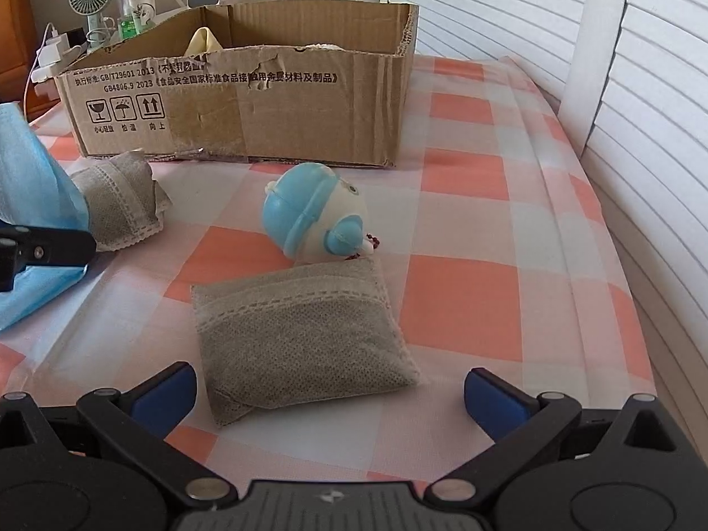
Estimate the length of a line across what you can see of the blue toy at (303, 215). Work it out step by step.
True size ≈ 4.8 cm
Edge pixels: (262, 224), (365, 202)
Size in the image = √((365 - 262)² + (224 - 202)²) = 105 px
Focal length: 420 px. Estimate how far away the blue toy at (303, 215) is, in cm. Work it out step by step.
Depth = focal length · true size / size in the image = 420 · 4.8 / 105 = 19.2 cm
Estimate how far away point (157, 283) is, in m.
0.197
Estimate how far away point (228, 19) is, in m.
0.415
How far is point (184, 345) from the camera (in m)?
0.171
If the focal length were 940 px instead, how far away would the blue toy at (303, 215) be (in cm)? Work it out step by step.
Depth = focal length · true size / size in the image = 940 · 4.8 / 105 = 43.0 cm
